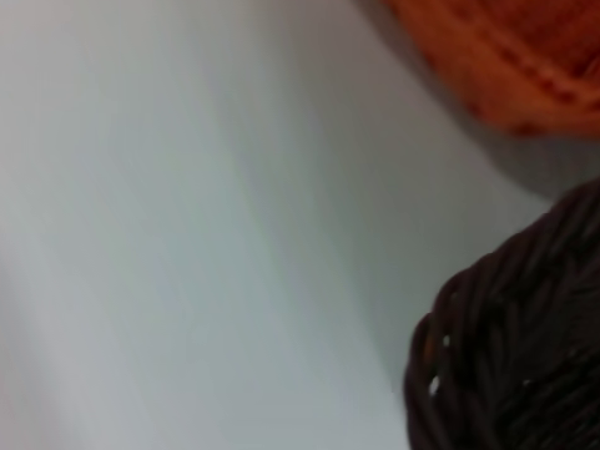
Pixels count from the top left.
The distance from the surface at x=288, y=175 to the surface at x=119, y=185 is sixty-two millimetres.
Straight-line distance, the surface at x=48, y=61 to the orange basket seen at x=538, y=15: one hundred eighty-seven millimetres.
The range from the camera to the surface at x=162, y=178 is two hundred eighty millimetres.
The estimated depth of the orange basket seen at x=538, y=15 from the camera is two hundred ninety millimetres.
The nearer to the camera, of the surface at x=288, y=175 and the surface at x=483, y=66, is the surface at x=483, y=66.
